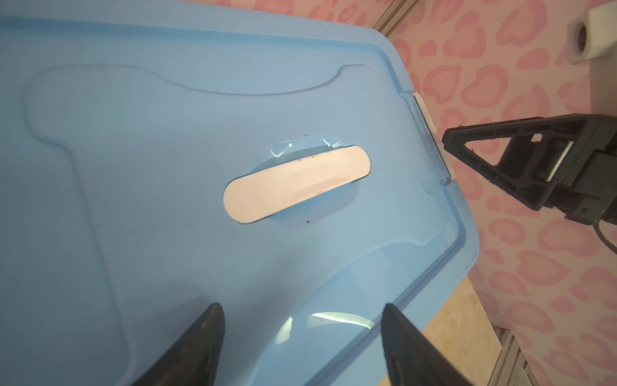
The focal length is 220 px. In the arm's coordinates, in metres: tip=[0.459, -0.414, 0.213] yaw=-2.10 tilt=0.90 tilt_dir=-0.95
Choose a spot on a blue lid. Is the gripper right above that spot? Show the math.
Blue lid: pixel (159, 98)
Going straight down, the gripper lands at: (278, 310)
Error right in the picture: about -0.070 m
Error up in the picture: about 0.098 m
Picture right, in the arm's axes = (cos(yaw), sin(yaw)) = (cos(-2.10), sin(-2.10)) = (-0.505, -0.863)
Picture up, in the arm's axes = (-sin(yaw), cos(yaw)) = (0.863, -0.505)
Move = error right * picture right + error up * picture up = -0.070 * (-0.505, -0.863) + 0.098 * (0.863, -0.505) = (0.120, 0.011) m
Goal = tip + move = (0.459, -0.414) + (0.120, 0.011) = (0.579, -0.403) m
Length of the move = sqrt(0.120^2 + 0.011^2) = 0.121 m
Lined up (within 0.02 m)? 0.121 >= 0.02, so no
